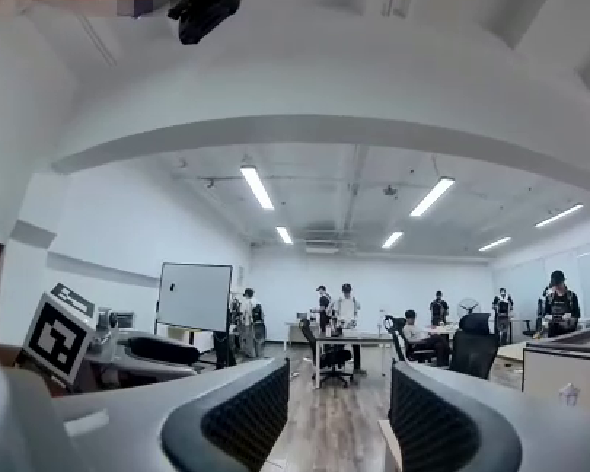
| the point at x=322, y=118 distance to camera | 1.10 metres |
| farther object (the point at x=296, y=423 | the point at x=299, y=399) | The point at x=299, y=399 |
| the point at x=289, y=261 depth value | 5.71 metres |
